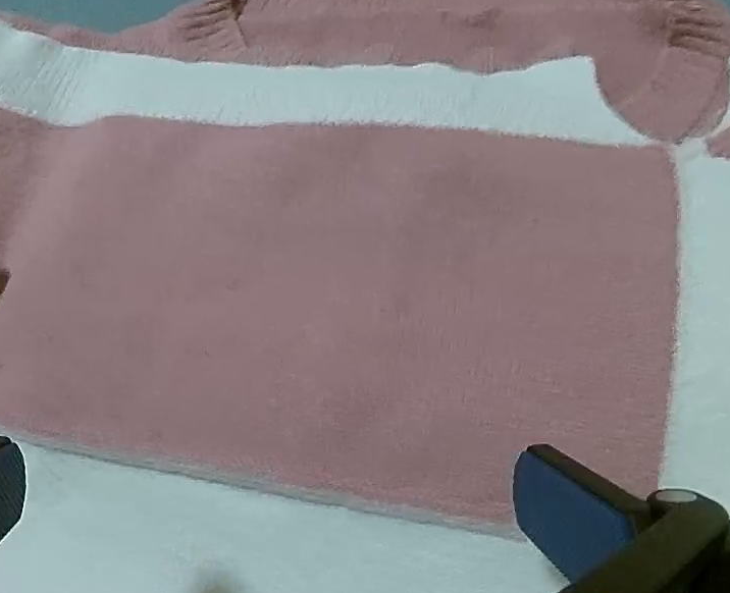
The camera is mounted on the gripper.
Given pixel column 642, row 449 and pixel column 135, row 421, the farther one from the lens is pixel column 135, row 421.
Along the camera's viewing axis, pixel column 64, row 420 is 23.0 centimetres out.
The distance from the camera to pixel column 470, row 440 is 20.1 centimetres.
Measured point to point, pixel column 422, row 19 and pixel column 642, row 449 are 17.6 centimetres apart.
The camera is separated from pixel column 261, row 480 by 21.2 centimetres.
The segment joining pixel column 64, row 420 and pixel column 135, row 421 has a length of 2.7 centimetres.
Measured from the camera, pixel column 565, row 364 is 20.2 centimetres away.
